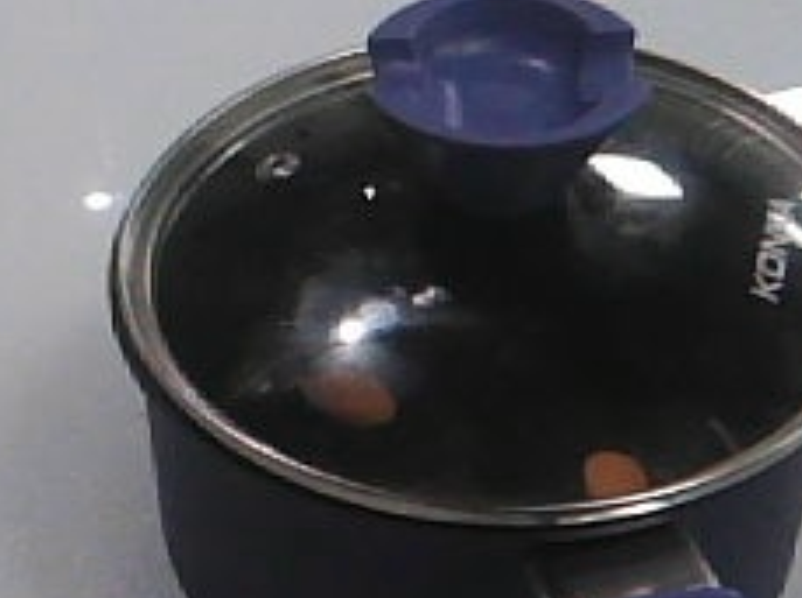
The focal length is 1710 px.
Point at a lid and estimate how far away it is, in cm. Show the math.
Position in the image: (555, 187)
Edge pixels: (369, 507), (633, 45)
Apparent size = √((633 - 369)² + (507 - 45)²) = 532 px
Real size ≈ 11.3 cm
Depth = focal length · real size / apparent size = 1710 · 11.3 / 532 = 36.3 cm
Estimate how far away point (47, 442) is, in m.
0.477
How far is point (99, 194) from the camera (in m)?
0.560
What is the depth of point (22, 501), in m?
0.461
